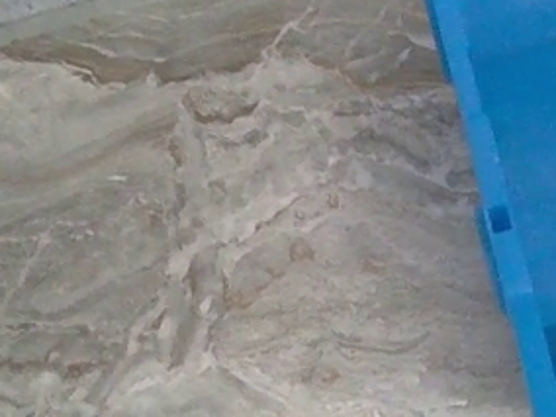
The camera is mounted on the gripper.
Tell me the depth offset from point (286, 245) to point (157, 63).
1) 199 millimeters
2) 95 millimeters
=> 2
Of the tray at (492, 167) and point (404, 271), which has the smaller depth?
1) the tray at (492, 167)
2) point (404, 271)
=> 1
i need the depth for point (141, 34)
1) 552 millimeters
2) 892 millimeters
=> 1
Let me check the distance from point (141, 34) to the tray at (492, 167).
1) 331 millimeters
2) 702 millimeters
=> 1
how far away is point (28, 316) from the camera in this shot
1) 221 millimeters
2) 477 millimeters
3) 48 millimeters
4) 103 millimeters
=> 2
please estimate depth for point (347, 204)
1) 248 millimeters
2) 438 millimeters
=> 2
